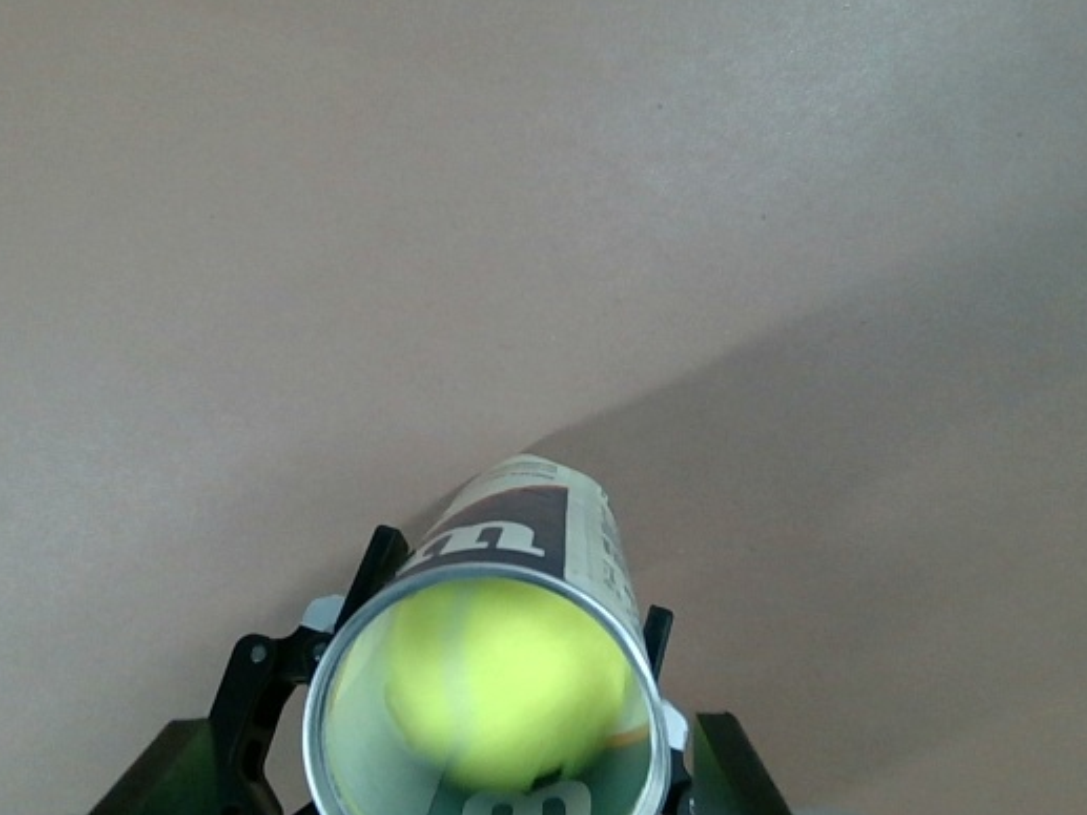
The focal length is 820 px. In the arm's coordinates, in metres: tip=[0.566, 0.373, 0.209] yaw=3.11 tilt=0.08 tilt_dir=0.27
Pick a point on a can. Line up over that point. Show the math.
Can: pixel (484, 738)
Going straight down, the gripper lands at: (469, 679)
Error right in the picture ≈ 0.002 m
Error up in the picture ≈ -0.015 m
Picture right, in the arm's axes = (cos(yaw), sin(yaw)) = (cos(3.11), sin(3.11)) = (-1.000, 0.032)
Picture up, in the arm's axes = (-sin(yaw), cos(yaw)) = (-0.032, -1.000)
Move = error right · picture right + error up · picture up = 0.002 · (-1.000, 0.032) + (-0.015) · (-0.032, -1.000) = (-0.002, 0.015) m
New position = tip + move = (0.566, 0.373) + (-0.002, 0.015) = (0.564, 0.388) m
Distance to move = √((-0.002)² + 0.015²) = 0.015 m
Lined up before the move (within 0.02 m)? 0.015 < 0.02, so yes
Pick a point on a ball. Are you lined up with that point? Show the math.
Ball: pixel (493, 679)
Going straight down, the gripper lands at: (469, 679)
Error right in the picture ≈ 0.005 m
Error up in the picture ≈ -0.001 m
Picture right, in the arm's axes = (cos(yaw), sin(yaw)) = (cos(3.11), sin(3.11)) = (-1.000, 0.032)
Picture up, in the arm's axes = (-sin(yaw), cos(yaw)) = (-0.032, -1.000)
Move = error right · picture right + error up · picture up = 0.005 · (-1.000, 0.032) + (-0.001) · (-0.032, -1.000) = (-0.005, 0.001) m
New position = tip + move = (0.566, 0.373) + (-0.005, 0.001) = (0.561, 0.374) m
Distance to move = √((-0.005)² + 0.001²) = 0.005 m
Lined up (within 0.02 m)? 0.005 < 0.02, so yes
